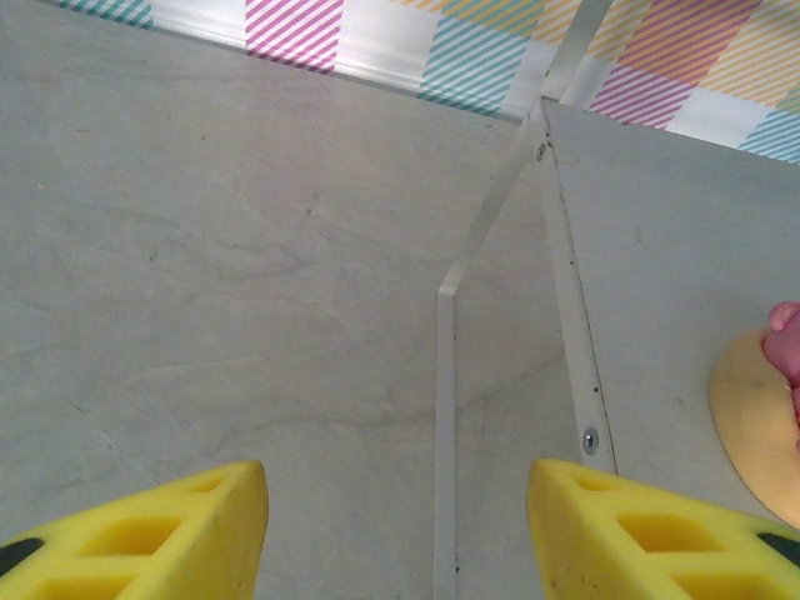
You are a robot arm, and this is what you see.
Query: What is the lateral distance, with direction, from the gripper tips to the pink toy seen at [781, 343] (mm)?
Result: Around 107 mm to the right.
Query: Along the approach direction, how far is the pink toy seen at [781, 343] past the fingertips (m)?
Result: About 0.05 m along the axis.
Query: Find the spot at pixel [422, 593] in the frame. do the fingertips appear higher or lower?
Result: In the frame, the fingertips appear higher than the spot at pixel [422, 593].
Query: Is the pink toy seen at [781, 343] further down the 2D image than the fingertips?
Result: No.
